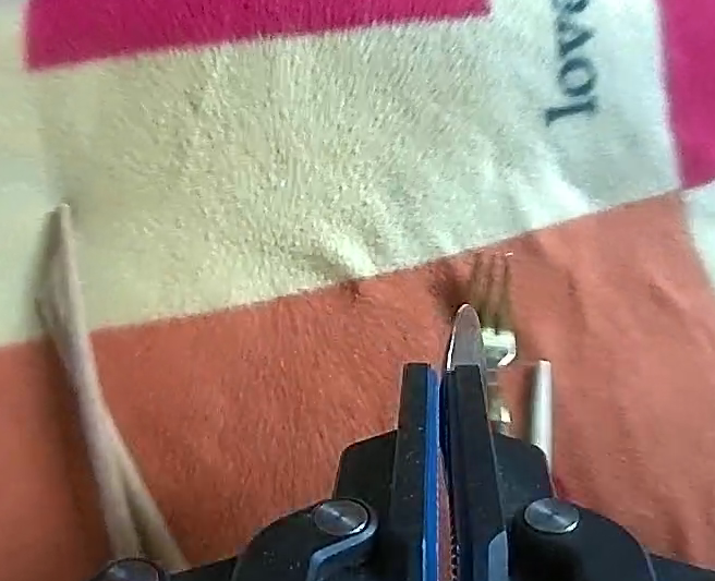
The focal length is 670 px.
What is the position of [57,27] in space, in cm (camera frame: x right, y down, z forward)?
(-9.6, -7.9, 18.4)

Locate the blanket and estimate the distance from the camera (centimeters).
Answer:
(271, 158), 21.2 centimeters

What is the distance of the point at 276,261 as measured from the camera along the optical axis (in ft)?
0.702

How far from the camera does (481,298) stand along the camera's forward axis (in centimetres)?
22.5

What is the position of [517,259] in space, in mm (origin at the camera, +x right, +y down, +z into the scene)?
(57, -11, 234)

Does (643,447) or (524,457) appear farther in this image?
(643,447)

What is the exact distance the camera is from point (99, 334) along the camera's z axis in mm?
195

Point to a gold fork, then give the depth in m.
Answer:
[495,300], 0.225 m

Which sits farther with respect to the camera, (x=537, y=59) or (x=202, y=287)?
(x=537, y=59)

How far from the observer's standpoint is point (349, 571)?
79mm

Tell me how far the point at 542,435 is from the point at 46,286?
16.1 centimetres

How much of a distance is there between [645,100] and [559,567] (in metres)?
0.231

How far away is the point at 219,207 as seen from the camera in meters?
0.209

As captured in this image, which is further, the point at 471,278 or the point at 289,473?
the point at 471,278

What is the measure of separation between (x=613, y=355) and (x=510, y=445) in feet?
0.455

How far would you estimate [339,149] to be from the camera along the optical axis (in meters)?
0.219

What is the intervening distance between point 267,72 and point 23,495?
150 millimetres

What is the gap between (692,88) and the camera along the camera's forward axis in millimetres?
258

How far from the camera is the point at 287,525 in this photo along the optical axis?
0.268 ft
